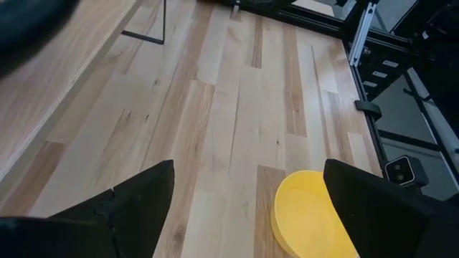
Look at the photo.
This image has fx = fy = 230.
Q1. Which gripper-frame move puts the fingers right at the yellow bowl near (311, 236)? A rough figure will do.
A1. right: 10 cm; down: 18 cm; forward: 15 cm

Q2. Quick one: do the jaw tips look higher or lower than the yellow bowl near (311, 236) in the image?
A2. higher

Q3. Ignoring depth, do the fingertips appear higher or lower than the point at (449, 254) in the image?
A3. higher

